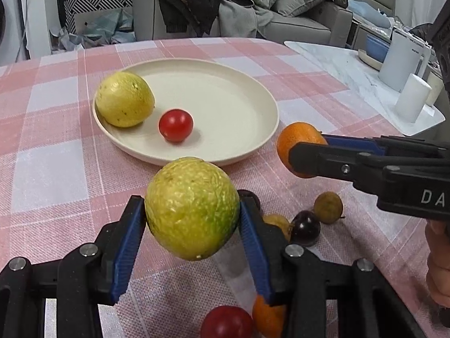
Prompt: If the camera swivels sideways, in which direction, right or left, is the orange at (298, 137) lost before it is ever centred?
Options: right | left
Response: left

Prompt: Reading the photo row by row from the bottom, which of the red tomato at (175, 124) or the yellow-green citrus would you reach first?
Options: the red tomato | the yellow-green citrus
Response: the yellow-green citrus

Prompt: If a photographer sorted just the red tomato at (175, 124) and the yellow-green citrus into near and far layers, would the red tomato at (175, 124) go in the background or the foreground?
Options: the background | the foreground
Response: the background

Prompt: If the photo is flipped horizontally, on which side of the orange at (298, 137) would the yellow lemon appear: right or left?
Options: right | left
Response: right

